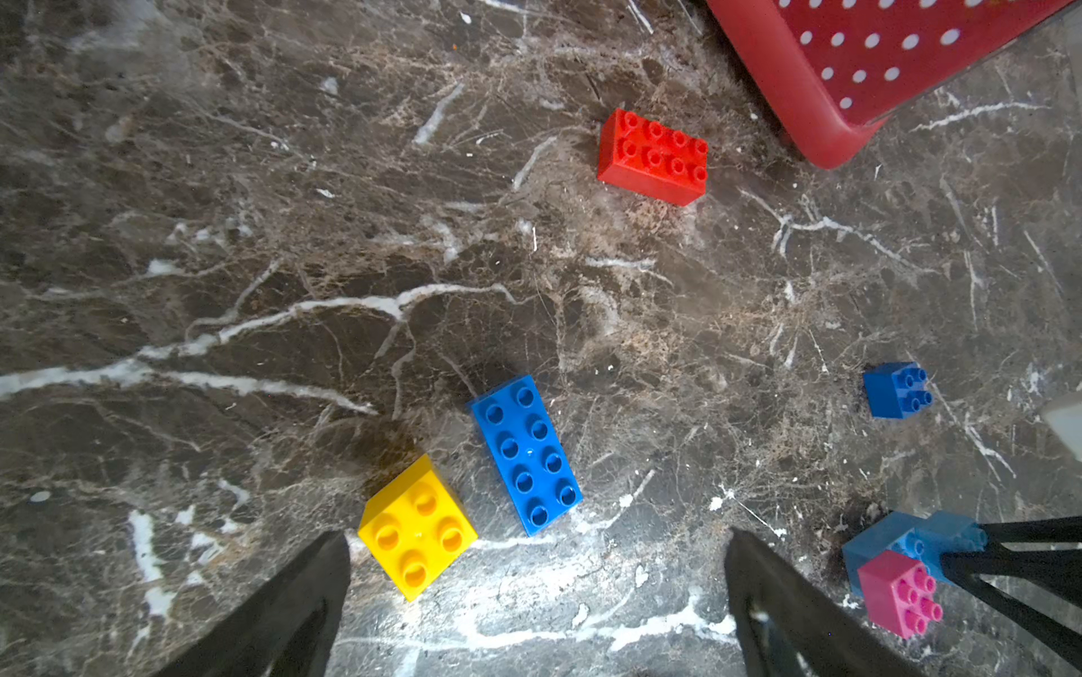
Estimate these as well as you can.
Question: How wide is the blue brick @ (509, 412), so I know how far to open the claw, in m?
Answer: ~0.030 m

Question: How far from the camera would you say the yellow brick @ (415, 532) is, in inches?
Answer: ~5.5 in

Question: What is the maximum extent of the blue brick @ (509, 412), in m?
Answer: ~0.064 m

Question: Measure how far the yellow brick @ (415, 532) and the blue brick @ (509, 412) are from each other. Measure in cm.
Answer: ~6.0 cm

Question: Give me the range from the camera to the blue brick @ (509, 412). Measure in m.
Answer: ~0.176 m

